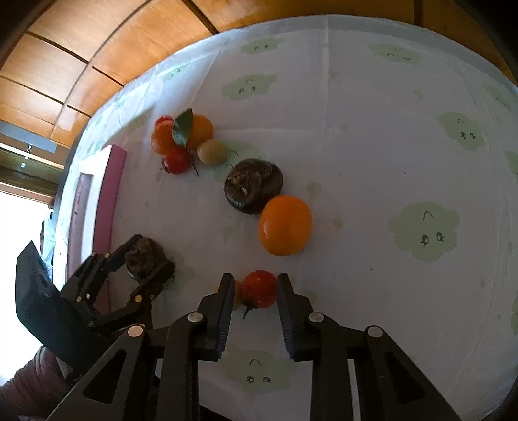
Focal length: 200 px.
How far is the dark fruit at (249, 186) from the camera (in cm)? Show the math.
Physical span ≈ 4.3 cm
Endpoints: (231, 205), (273, 163)
Span in the image = sqrt((273 - 231)^2 + (205 - 163)^2) = 59 px
Distance from the camera = focal length * physical span / span in the image = 200 * 4.3 / 59 = 14.6 cm
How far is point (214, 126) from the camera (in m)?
0.190
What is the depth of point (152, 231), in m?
0.198
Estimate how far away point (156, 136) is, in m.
0.181
